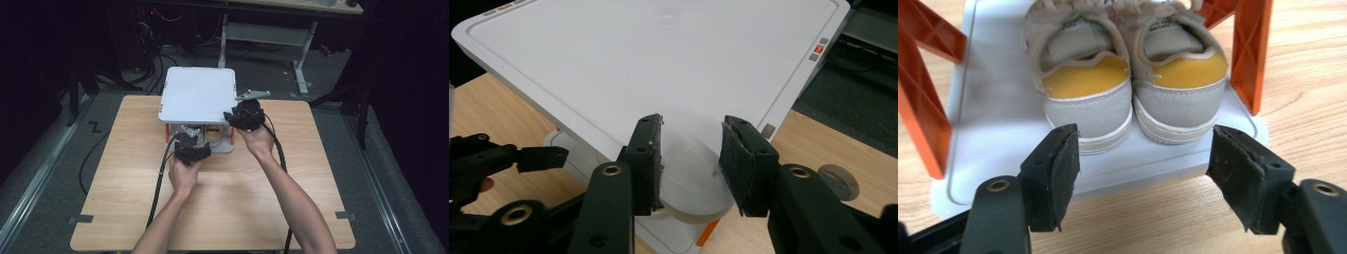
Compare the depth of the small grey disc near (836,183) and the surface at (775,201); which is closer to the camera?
I'd say the surface at (775,201).
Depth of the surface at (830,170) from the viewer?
Close to 11.9 inches.
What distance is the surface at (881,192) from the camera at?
The depth is 11.1 inches.
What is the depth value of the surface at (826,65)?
The surface at (826,65) sits about 56.6 inches away.
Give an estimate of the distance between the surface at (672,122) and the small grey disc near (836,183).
10.9 inches
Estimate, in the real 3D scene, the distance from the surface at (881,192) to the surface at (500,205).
About 18.0 inches.
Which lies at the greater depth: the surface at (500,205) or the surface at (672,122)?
The surface at (500,205) sits farther back.
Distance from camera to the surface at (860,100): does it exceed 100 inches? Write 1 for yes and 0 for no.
0
